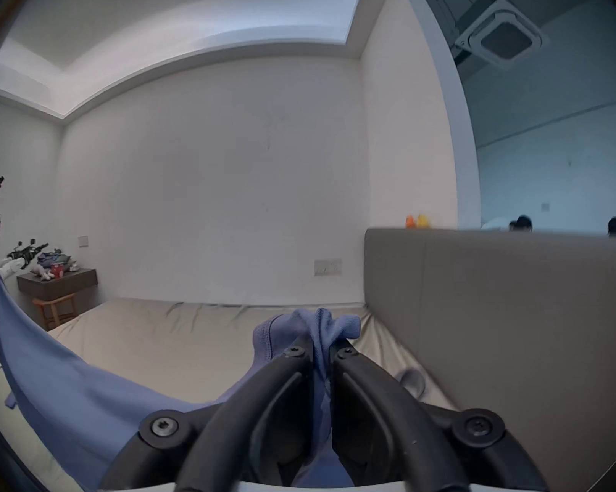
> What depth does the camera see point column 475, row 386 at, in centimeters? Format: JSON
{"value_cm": 34.8}
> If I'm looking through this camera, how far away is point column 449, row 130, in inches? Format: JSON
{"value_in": 21.0}
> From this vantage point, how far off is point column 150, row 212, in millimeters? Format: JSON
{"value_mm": 1325}
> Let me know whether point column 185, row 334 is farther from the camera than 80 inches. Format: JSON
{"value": false}
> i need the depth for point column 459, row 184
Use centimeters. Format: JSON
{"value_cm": 54.6}
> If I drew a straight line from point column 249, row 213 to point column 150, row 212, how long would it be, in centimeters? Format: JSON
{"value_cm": 78.7}
